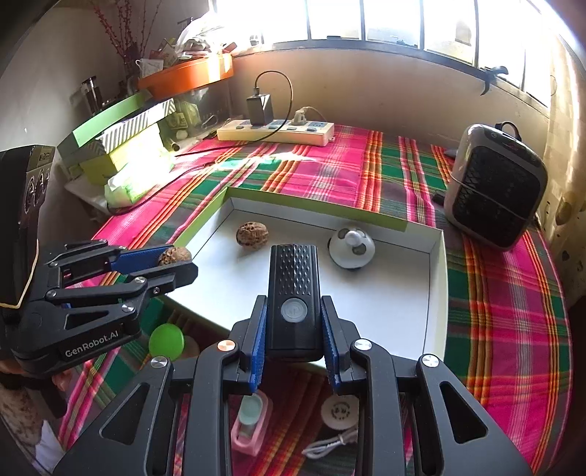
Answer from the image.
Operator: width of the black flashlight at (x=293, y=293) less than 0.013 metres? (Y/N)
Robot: N
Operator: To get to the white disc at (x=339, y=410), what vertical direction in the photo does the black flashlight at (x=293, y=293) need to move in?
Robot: Down
